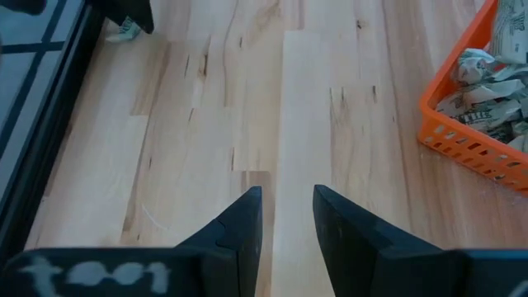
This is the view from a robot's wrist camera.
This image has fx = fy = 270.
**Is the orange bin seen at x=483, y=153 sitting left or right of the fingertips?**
Right.

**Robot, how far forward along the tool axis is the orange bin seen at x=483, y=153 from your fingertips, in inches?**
2.2 in.

